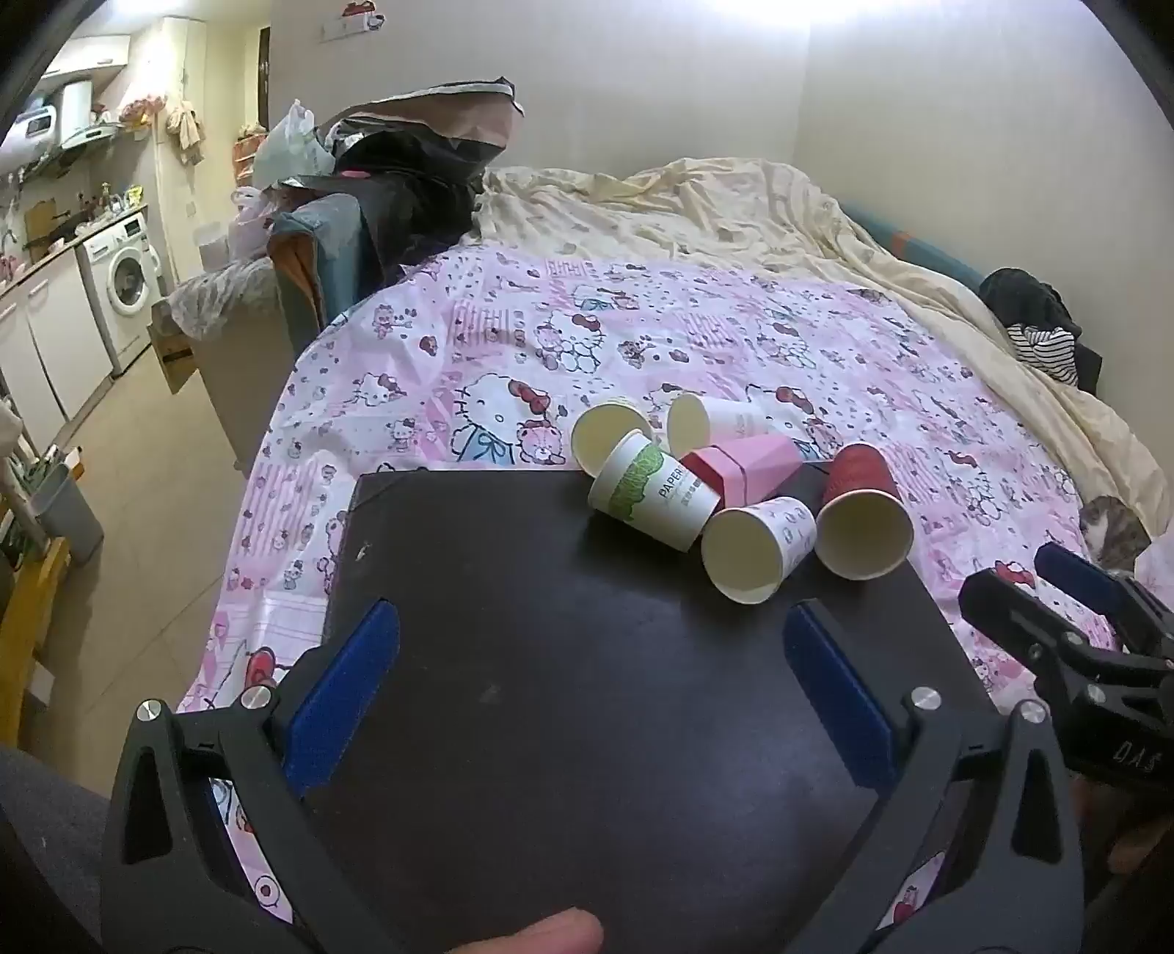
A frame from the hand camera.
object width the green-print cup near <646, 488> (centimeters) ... 5.8
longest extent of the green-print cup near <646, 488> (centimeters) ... 8.3
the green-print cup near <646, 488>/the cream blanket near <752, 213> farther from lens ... cream blanket
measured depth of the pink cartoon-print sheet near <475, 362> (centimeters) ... 51.6
